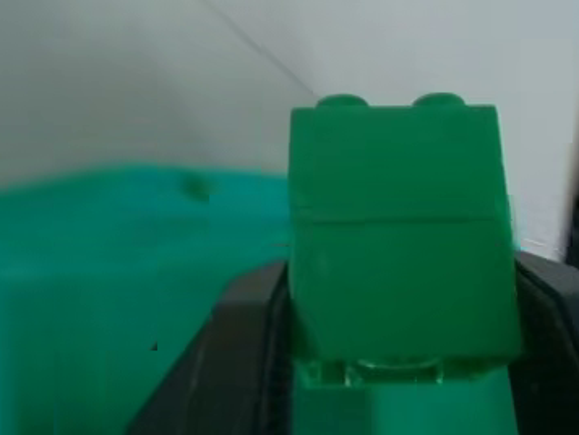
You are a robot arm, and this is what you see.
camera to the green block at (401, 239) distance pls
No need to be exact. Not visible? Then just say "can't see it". roughly 9 cm
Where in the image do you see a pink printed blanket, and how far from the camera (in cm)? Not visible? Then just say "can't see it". can't see it
